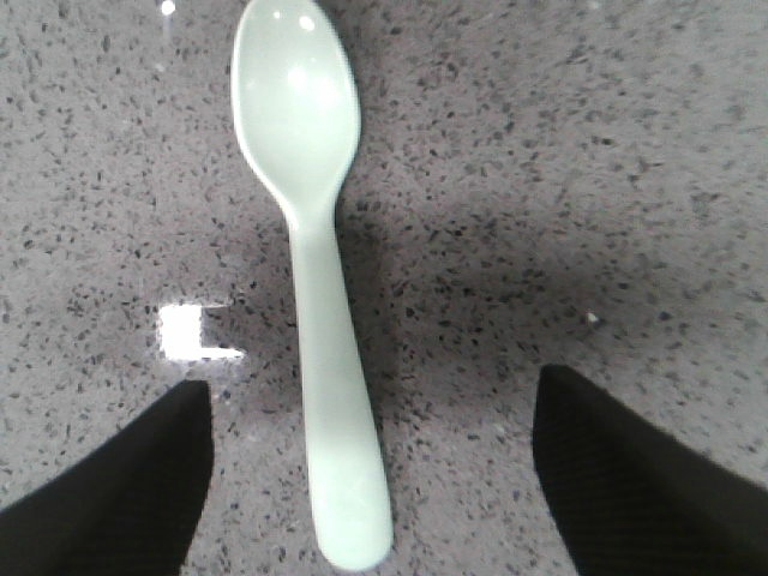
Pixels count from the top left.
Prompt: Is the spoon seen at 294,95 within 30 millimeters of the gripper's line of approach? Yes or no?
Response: No.

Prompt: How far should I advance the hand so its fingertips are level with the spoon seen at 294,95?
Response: Estimated 6 centimeters.

